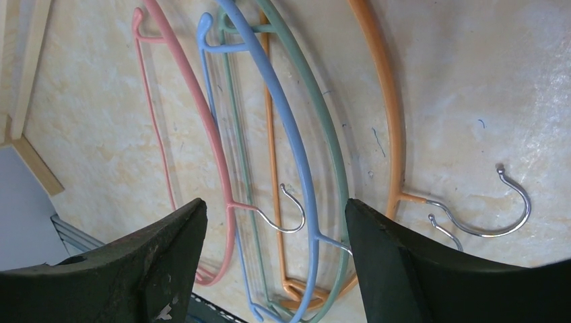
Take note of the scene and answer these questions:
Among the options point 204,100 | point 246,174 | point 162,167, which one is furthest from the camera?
point 162,167

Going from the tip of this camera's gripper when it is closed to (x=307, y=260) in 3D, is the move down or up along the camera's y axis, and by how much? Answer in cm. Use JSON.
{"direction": "down", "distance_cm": 8.5}

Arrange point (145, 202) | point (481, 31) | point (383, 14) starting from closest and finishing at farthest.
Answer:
point (481, 31) → point (383, 14) → point (145, 202)

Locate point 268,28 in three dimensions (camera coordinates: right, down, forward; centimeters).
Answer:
(-1.3, -9.8, 21.1)

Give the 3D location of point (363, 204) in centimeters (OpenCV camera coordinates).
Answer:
(3.5, 1.9, 13.3)

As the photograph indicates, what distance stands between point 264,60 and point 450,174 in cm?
15.5

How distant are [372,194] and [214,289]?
0.330 m

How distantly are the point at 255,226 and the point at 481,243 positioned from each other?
0.213 m

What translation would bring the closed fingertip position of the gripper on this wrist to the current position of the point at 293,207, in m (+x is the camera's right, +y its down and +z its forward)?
(0.011, 0.024, 0.143)

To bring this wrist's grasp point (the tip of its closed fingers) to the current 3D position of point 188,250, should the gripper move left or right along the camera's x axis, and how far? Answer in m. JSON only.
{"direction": "left", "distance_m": 0.036}

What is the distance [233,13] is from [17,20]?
1.005 feet

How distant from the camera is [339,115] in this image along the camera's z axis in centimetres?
22.6

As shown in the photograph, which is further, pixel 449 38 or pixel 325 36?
pixel 325 36

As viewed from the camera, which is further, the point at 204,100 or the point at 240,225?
the point at 240,225

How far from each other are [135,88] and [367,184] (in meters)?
0.281

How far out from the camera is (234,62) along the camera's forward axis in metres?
0.253

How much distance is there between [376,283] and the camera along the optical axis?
0.345 feet

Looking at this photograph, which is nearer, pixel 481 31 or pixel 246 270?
pixel 481 31

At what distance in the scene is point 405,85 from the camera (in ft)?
0.633

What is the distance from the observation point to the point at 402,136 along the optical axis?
209 millimetres

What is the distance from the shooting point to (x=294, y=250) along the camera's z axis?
320mm

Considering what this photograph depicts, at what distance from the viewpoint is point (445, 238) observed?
8.89 inches

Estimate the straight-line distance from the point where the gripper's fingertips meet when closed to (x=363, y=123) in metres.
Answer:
0.107

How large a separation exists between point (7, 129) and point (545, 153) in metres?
0.759

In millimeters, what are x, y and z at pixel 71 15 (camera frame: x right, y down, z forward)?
(-252, -175, 338)

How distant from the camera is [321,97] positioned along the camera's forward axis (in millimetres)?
210

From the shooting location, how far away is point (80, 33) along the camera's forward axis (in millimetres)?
344
